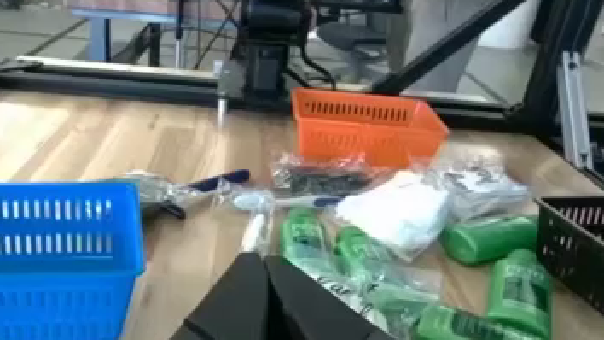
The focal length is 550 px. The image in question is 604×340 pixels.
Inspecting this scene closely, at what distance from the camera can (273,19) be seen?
0.693 m

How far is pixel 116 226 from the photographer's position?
0.381 m

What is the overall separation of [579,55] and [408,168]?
1.074 ft

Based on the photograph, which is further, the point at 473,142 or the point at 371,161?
the point at 473,142

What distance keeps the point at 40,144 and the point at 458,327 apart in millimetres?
456

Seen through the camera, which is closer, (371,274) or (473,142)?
(371,274)

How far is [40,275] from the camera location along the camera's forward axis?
0.274 meters

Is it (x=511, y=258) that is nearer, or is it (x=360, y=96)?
(x=511, y=258)

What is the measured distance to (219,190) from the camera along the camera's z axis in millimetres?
518

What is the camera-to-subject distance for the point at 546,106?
0.786 meters

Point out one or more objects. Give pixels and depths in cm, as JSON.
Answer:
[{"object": "white packet", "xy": [406, 207], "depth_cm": 47.4}]

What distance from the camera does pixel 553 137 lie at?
79.2 centimetres

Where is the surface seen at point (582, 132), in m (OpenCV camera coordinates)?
(0.334, -0.044, 0.730)

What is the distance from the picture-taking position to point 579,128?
0.732 meters

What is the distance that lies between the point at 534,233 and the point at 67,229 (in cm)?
37.4

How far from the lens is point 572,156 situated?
0.724 m

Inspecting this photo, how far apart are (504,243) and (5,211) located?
0.381 m

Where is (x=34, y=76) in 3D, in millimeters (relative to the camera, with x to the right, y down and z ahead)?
(-374, -133, 734)
